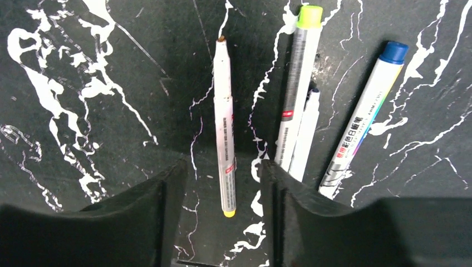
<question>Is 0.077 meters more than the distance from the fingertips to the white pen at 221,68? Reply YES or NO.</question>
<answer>YES</answer>
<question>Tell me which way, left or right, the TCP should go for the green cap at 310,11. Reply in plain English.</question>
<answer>From the hand's current position, the green cap at 310,11 is to the right.</answer>
